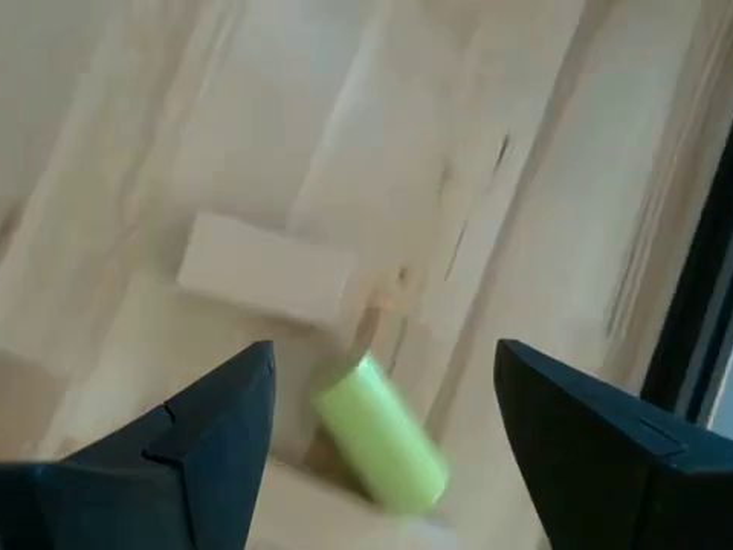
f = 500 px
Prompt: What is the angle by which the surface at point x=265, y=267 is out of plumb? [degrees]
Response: 88

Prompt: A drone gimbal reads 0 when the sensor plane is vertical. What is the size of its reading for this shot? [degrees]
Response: 76

